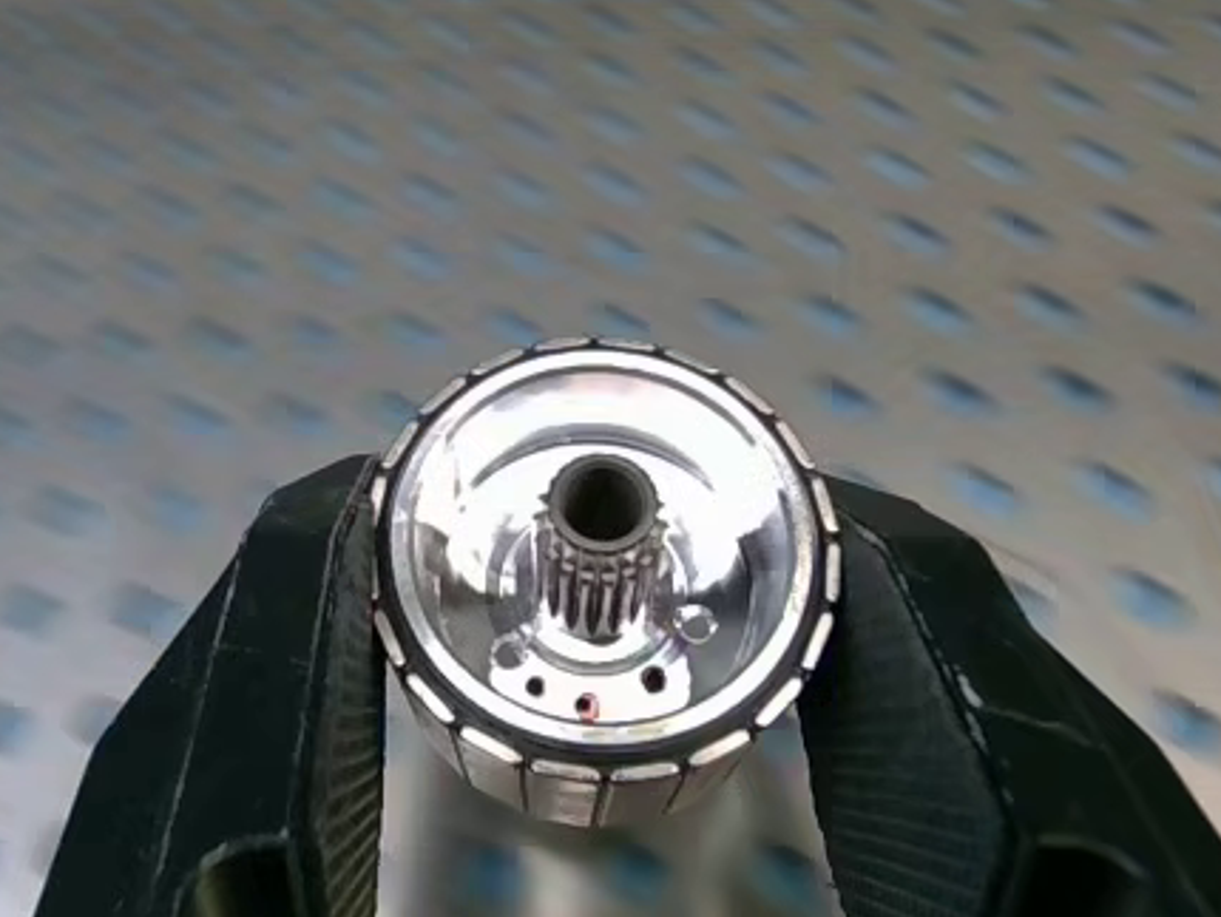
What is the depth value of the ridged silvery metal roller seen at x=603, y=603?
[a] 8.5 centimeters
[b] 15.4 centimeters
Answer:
a
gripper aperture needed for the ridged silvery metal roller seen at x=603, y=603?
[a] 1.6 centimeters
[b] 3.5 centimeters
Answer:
b
